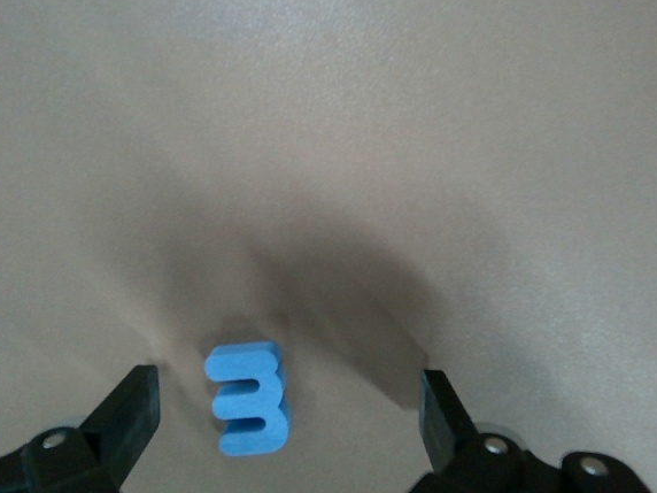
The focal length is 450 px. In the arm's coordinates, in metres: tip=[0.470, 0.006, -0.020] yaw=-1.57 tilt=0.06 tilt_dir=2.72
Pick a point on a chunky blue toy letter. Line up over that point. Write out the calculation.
Chunky blue toy letter: pixel (252, 403)
Spot straight below the gripper: (290, 390)
Offset right in the image ~ -0.011 m
Offset up in the image ~ 0.007 m, ignoring height (the point only appears below the landing spot because of the viewpoint)
Image right, in the arm's axes = (cos(yaw), sin(yaw)) = (cos(-1.57), sin(-1.57)) = (0.001, -1.000)
Image up, in the arm's axes = (-sin(yaw), cos(yaw)) = (1.000, 0.001)
Move = offset right * image right + offset up * image up = -0.011 * (0.001, -1.000) + 0.007 * (1.000, 0.001) = (0.007, 0.011) m
New position = tip + move = (0.470, 0.006) + (0.007, 0.011) = (0.477, 0.017) m
Length of the move = sqrt(0.007**2 + 0.011**2) = 0.013 m
Lined up already (within 0.02 m)? 0.013 < 0.02, so yes
